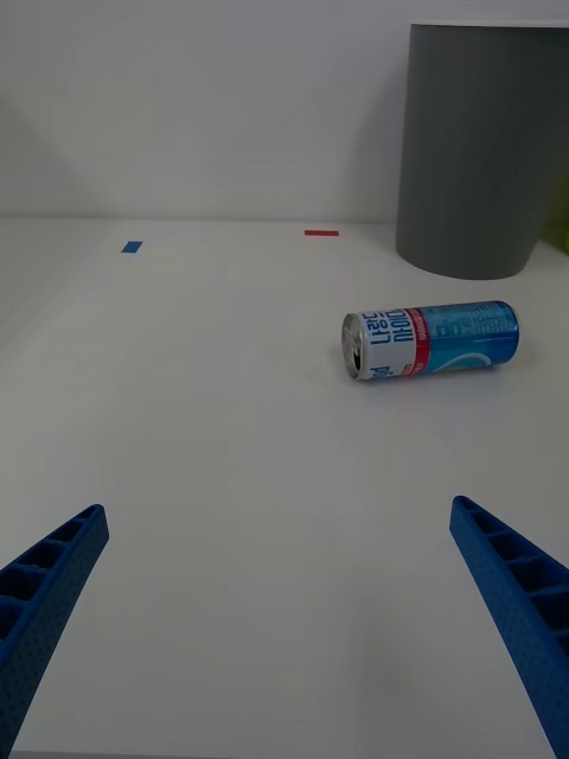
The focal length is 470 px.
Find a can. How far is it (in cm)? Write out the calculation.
Pixel: (429, 339)
Endpoints: (342, 348), (519, 334)
Apparent size = √((519 - 342)² + (348 - 334)²) = 178 px
Real size ≈ 13.8 cm
Distance = focal length × real size / apparent size = 470 × 13.8 / 178 = 36.4 cm
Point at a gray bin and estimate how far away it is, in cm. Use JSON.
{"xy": [486, 150], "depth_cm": 43.0}
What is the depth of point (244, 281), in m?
0.508
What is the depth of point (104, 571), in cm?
24.5
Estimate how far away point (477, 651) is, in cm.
21.5
